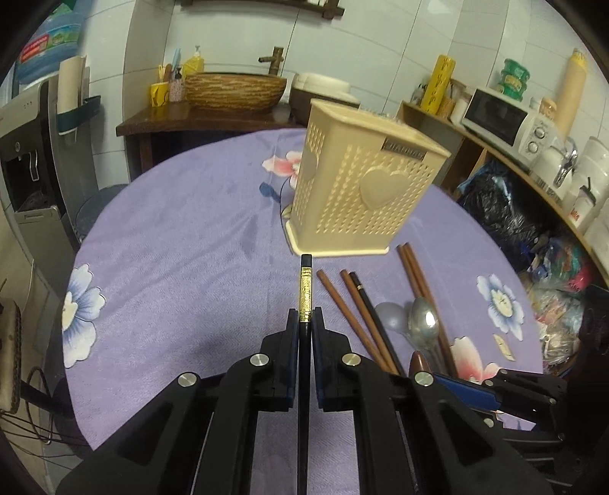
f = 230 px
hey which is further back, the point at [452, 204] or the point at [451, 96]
The point at [451, 96].
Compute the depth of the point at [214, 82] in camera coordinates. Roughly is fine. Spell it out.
Five hundred thirty millimetres.
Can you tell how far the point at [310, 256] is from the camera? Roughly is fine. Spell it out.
One hundred fifty millimetres.
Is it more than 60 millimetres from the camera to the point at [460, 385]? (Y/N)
Y.
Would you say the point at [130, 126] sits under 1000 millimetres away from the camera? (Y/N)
Y.
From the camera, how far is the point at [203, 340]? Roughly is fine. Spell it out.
One hundred sixty-seven millimetres.
